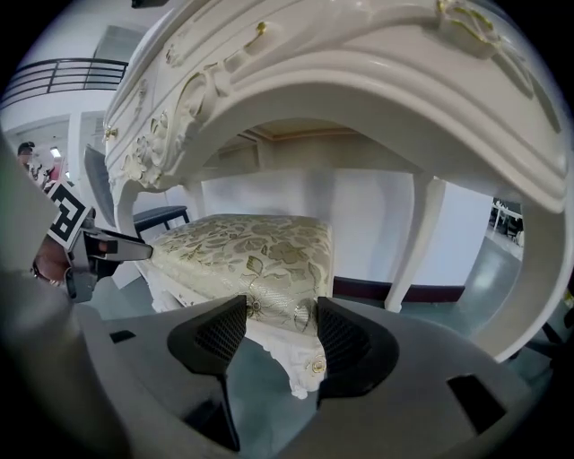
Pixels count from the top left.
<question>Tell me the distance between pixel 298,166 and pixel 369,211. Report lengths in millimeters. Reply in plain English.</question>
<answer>Pixel 298,166 and pixel 369,211 sit about 284 mm from each other.</answer>
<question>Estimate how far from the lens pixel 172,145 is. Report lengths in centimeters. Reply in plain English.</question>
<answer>From the lens, pixel 172,145 is about 7.7 cm away.</answer>
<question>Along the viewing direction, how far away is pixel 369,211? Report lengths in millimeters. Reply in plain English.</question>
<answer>The camera is separated from pixel 369,211 by 423 mm.</answer>
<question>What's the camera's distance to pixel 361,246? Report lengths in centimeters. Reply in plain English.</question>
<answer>Pixel 361,246 appears at a camera distance of 47.4 cm.</answer>
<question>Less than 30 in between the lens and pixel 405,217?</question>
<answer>yes</answer>
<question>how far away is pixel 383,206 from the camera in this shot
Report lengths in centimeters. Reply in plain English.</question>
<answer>From where the picture was taken, pixel 383,206 is about 40.0 cm away.</answer>
